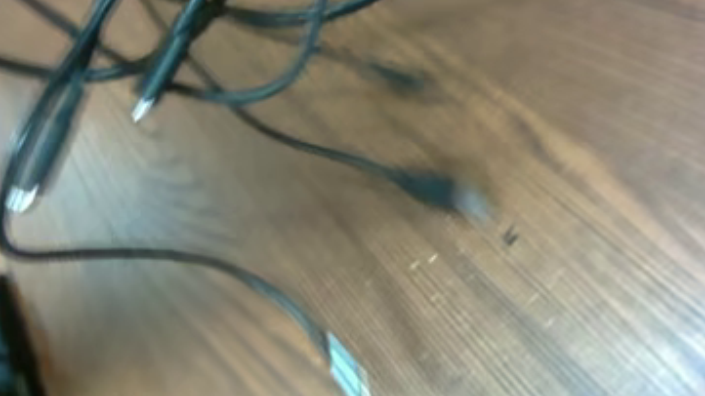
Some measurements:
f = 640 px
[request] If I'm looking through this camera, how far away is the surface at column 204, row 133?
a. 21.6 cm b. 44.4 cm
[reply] b.
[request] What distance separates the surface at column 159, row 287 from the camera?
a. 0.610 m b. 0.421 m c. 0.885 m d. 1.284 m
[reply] b.
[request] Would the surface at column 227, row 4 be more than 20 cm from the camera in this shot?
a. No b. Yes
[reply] b.
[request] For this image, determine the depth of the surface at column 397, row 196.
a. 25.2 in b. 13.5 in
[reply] b.
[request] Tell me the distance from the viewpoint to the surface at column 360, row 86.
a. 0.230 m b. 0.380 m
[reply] b.
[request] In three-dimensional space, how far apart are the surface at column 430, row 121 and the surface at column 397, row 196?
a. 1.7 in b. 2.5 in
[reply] a.
